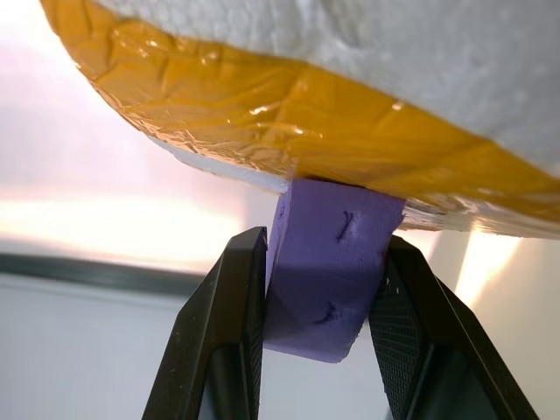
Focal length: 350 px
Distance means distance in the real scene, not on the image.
What's the straight distance from the point at (x=180, y=331) over to the point at (x=255, y=283)?
1.7 centimetres
What's the distance from my viewpoint to the point at (x=323, y=308)?
8.1 centimetres
What's the distance from my viewpoint to the point at (x=178, y=365)?
6.0 centimetres
Give me the range from the camera to the point at (x=319, y=350).
8.7 centimetres
